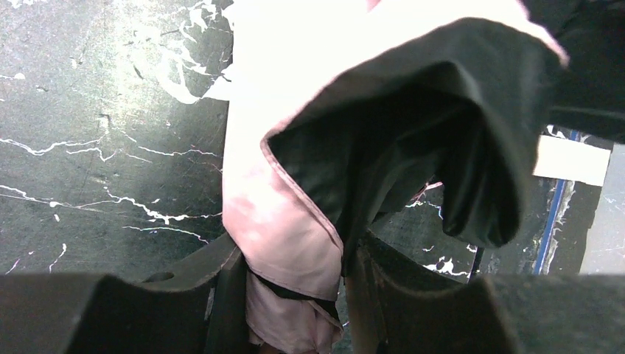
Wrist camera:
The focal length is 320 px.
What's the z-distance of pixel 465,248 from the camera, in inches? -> Pixel 465,248 sits about 8.4 inches away.
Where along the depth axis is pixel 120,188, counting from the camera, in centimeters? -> The camera is 13.0 centimeters from pixel 120,188.
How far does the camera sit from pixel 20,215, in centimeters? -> Its depth is about 11.8 centimeters.
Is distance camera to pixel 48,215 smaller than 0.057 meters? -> no
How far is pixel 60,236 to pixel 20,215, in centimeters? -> That's roughly 1.5 centimeters.
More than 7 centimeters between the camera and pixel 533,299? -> no
